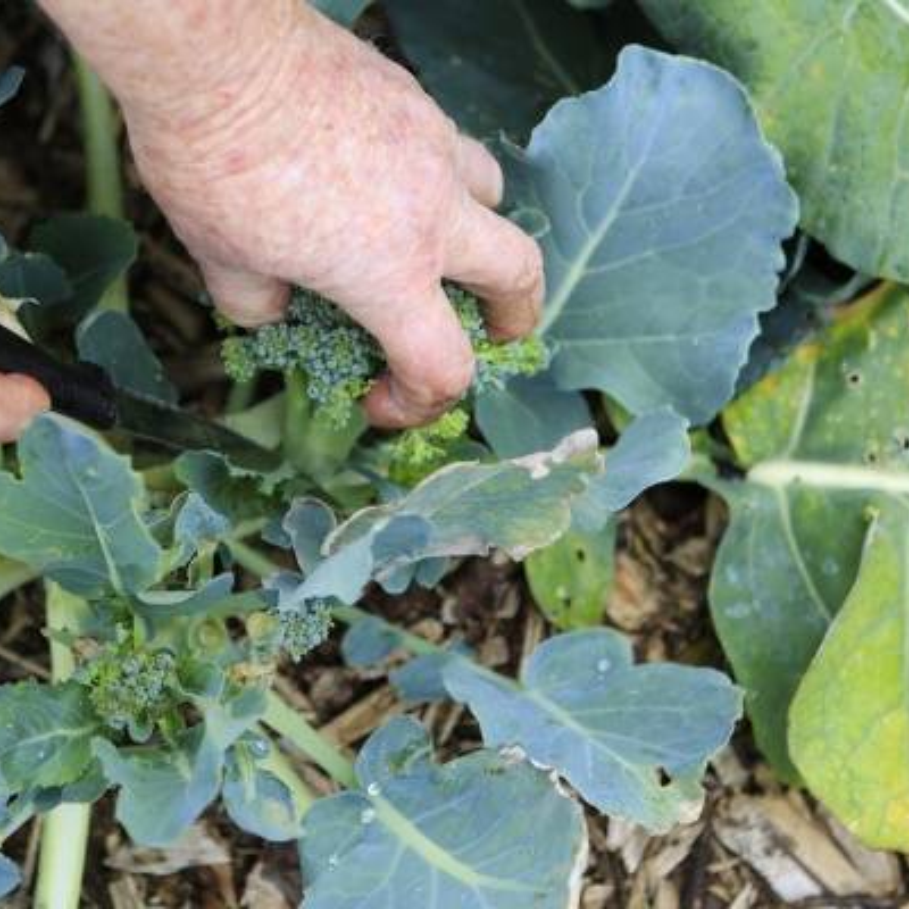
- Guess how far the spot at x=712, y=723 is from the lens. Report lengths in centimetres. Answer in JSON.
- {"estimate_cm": 78.3}
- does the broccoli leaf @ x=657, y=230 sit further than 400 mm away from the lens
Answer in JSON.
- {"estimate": true}
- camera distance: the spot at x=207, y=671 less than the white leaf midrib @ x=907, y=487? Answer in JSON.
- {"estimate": true}
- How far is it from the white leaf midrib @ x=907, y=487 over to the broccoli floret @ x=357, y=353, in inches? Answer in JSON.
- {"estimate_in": 8.5}
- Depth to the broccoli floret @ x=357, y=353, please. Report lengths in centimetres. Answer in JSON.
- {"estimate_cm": 77.2}
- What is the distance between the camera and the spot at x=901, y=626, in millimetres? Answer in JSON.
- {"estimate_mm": 860}
